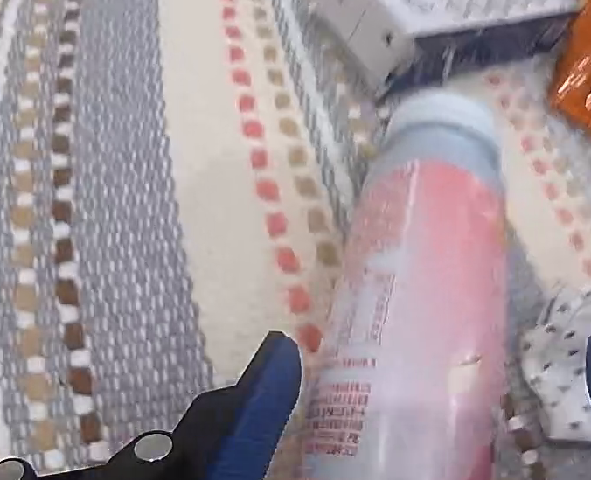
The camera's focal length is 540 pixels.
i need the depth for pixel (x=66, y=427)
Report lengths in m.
0.125 m

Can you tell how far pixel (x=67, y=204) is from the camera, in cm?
15.5 cm

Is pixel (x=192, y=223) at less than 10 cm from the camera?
No

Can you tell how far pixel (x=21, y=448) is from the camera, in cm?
11.9 cm

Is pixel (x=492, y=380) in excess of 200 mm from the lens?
No

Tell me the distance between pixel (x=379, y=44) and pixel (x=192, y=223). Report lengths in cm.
9.9 cm

